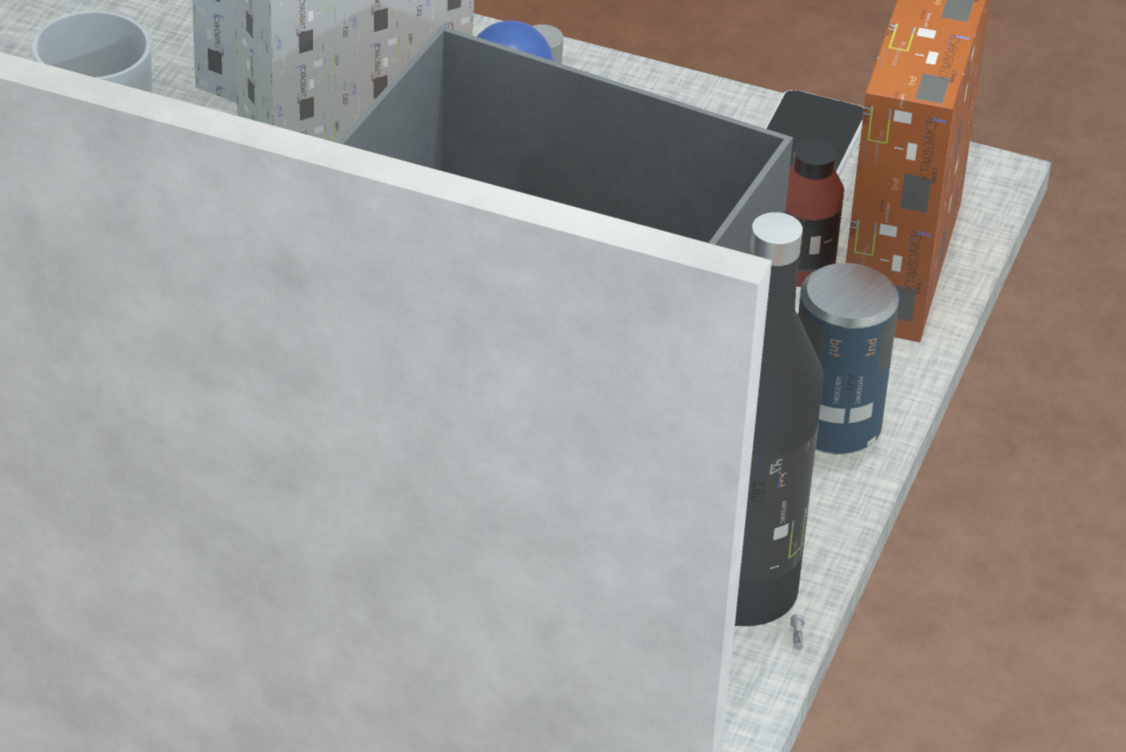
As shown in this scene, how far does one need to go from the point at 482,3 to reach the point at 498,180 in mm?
1643

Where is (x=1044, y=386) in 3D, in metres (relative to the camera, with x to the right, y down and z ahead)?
(0.493, 0.010, 3.588)

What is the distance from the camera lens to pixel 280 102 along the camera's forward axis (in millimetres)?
2499

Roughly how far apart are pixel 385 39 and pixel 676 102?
11.01 inches

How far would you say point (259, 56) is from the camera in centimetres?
249.2

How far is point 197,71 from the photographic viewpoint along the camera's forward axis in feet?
8.771

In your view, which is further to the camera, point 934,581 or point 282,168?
point 934,581

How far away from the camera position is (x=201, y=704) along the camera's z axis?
205.0cm

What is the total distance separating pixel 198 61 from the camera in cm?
266.6

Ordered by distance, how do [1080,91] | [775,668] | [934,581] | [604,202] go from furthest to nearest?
[1080,91] > [934,581] > [604,202] > [775,668]

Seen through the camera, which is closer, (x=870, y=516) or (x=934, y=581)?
(x=870, y=516)

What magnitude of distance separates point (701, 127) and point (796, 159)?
167 millimetres

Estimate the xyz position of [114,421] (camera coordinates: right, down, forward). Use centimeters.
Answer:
(-24.6, 2.5, 192.5)

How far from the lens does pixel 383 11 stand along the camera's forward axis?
2.495 metres

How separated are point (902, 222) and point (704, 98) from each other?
0.320 m

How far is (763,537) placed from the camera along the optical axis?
2221 mm

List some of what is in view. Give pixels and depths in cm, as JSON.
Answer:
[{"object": "bottle", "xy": [815, 204], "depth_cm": 248.5}, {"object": "box", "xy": [917, 148], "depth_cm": 238.4}]

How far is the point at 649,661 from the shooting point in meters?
1.888
